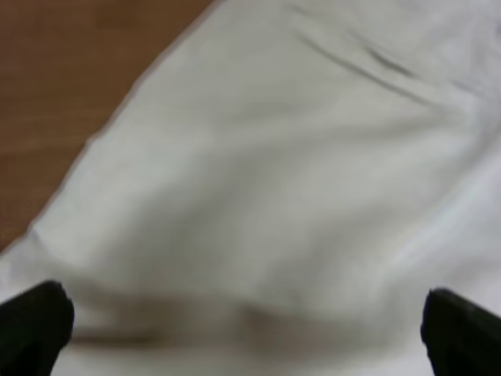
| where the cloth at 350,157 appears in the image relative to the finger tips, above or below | above |
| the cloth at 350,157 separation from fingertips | 180 mm |
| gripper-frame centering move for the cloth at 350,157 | right 70 mm and down 34 mm |
